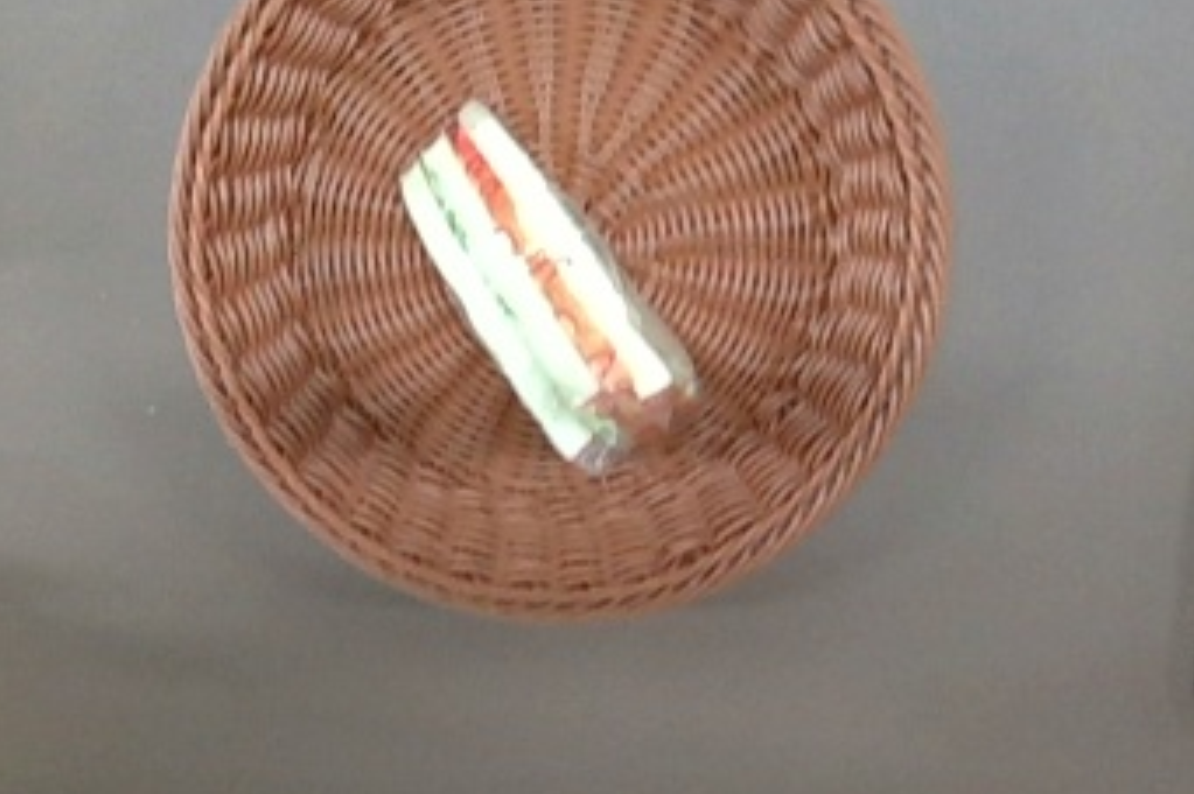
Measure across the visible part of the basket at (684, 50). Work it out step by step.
Real span: about 29.1 cm
Edges: (173, 225), (947, 225)
Apparent span = 947 - 173 = 774 px
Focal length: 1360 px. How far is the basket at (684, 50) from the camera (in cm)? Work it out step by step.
Distance from the camera = focal length * real span / apparent span = 1360 * 29.1 / 774 = 51.1 cm
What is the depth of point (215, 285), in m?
0.53
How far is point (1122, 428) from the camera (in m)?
0.58
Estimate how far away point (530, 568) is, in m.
0.57
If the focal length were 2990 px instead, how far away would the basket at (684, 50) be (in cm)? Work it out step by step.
Distance from the camera = focal length * real span / apparent span = 2990 * 29.1 / 774 = 112.4 cm
